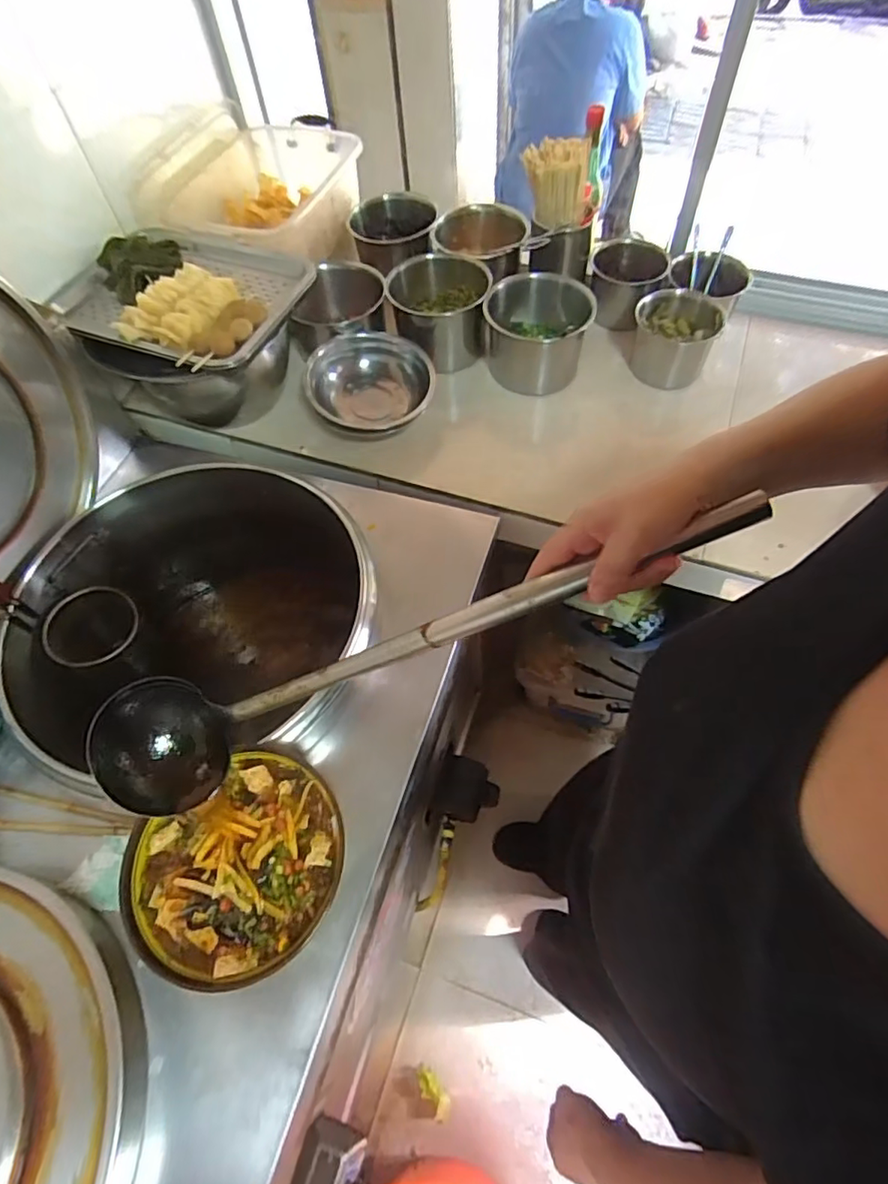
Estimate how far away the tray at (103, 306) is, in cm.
86.1
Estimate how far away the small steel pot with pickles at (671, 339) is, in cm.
99.5
